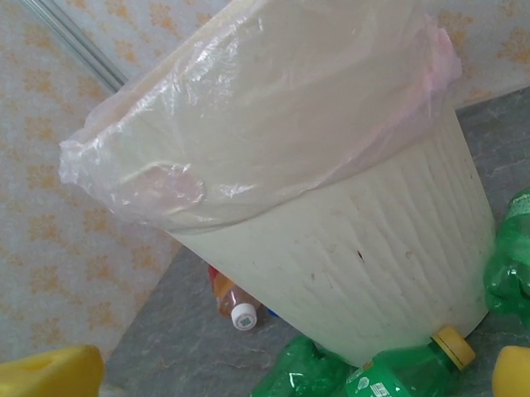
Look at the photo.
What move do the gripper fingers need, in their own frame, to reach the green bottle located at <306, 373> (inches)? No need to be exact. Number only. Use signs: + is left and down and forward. 0, 8, 7
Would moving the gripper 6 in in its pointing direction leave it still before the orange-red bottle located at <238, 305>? yes
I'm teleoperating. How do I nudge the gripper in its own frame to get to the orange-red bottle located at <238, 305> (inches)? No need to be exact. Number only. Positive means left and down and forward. 3, 9, 13
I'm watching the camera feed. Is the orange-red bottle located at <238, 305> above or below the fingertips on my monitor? above
